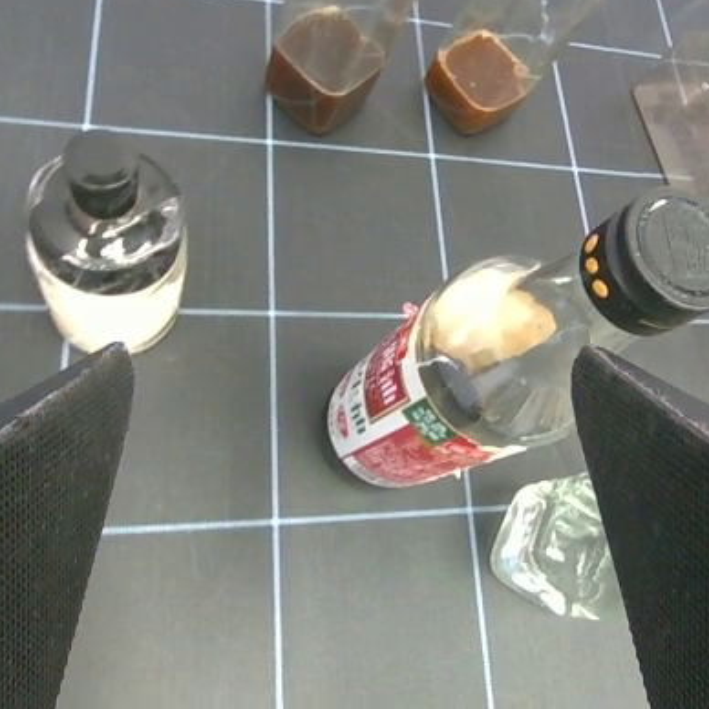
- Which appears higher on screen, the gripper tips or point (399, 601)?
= The gripper tips
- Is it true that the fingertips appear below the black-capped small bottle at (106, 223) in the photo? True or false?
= True
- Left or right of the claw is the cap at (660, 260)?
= right
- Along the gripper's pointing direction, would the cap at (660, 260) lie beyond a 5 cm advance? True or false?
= False
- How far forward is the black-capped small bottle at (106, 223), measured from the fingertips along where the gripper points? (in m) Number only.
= 0.101
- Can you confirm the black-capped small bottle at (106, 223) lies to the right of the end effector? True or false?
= False
